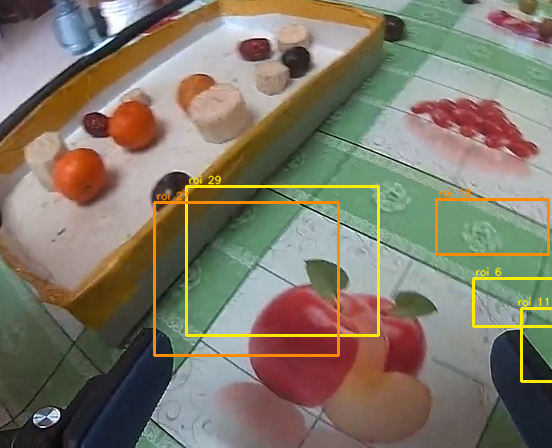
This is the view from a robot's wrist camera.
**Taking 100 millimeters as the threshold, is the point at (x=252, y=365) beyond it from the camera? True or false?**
True.

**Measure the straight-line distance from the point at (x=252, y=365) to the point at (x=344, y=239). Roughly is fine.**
~81 millimeters.

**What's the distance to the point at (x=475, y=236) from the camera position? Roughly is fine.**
~203 millimeters.

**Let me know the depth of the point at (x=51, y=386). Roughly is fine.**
~181 millimeters.

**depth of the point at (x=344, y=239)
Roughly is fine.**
~213 millimeters.

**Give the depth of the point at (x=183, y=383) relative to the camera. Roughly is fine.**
~177 millimeters.

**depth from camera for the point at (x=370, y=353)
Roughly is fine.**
~174 millimeters.

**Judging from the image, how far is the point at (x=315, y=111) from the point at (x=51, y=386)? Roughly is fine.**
~224 millimeters.

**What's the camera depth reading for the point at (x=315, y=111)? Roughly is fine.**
~248 millimeters.

